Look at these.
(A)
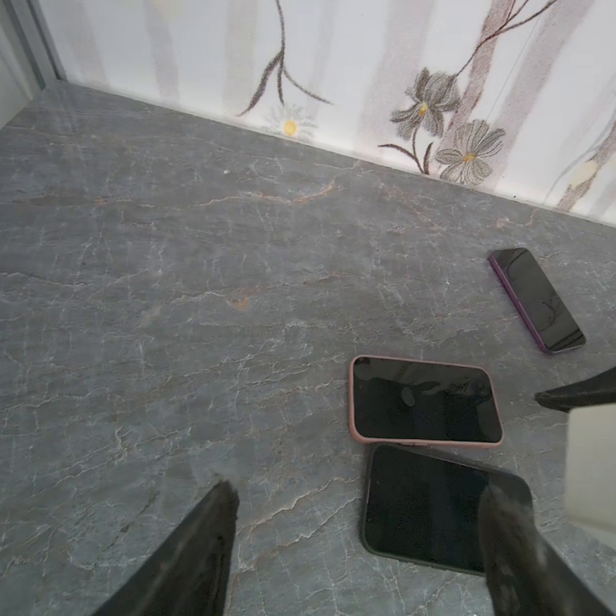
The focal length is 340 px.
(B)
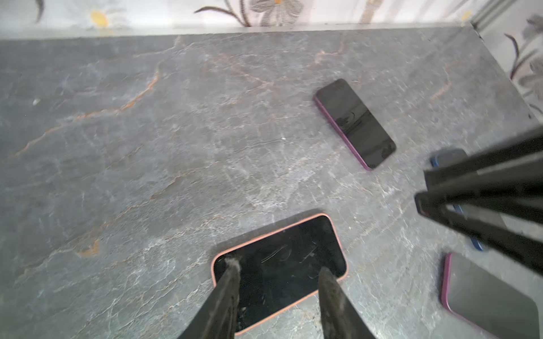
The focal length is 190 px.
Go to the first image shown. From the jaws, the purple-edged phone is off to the right as seen in the photo.
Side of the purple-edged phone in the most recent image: right.
